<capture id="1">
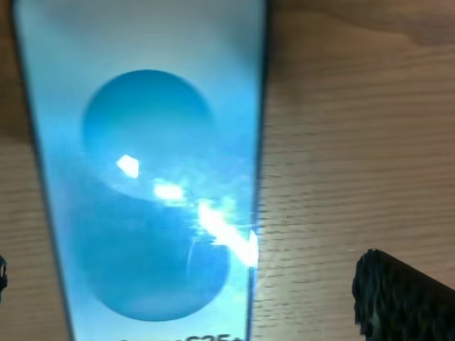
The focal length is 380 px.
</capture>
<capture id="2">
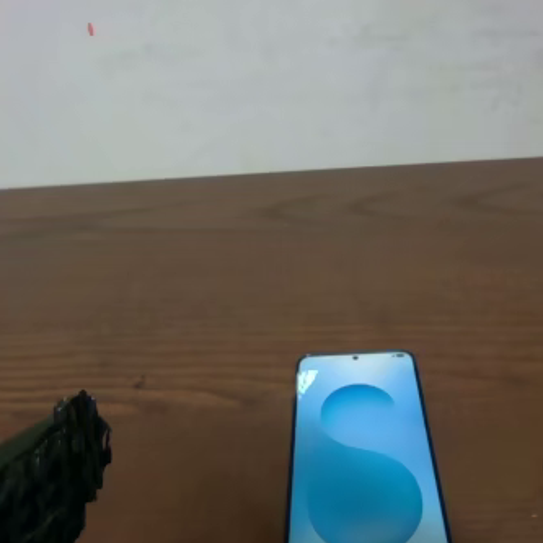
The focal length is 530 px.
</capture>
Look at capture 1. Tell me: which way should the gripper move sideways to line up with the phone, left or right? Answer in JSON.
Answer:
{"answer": "left"}
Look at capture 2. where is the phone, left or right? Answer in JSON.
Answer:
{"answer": "right"}
